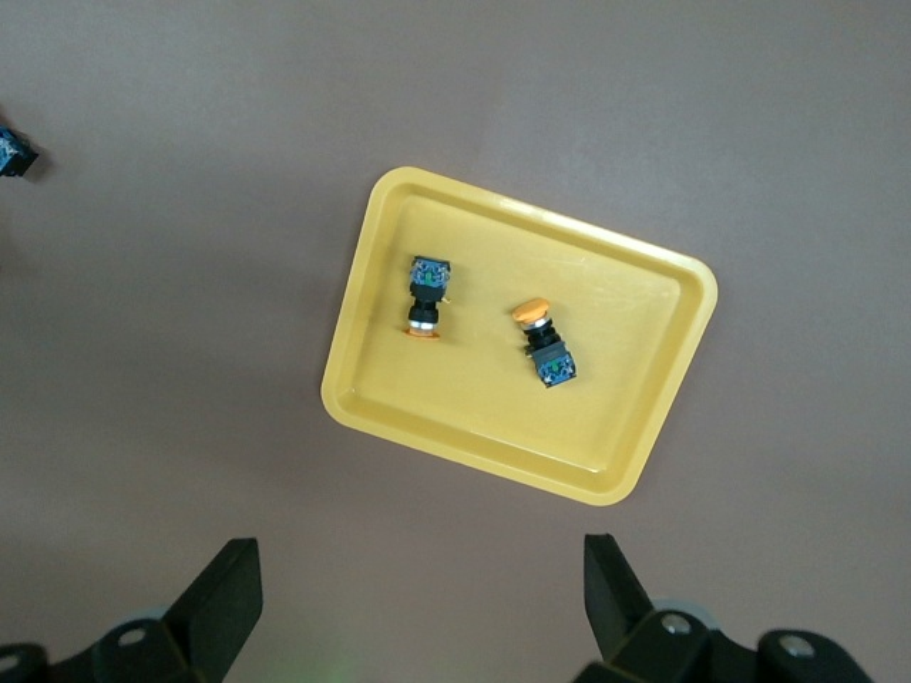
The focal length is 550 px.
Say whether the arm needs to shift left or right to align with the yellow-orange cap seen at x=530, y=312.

right

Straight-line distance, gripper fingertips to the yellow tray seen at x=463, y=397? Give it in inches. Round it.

16 in

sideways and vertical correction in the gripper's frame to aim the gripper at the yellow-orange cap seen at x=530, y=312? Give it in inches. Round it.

3 in right and 2 in up

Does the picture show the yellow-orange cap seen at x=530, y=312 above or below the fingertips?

above

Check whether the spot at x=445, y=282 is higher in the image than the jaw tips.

yes

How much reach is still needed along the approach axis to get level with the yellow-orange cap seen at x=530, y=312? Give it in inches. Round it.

14 in

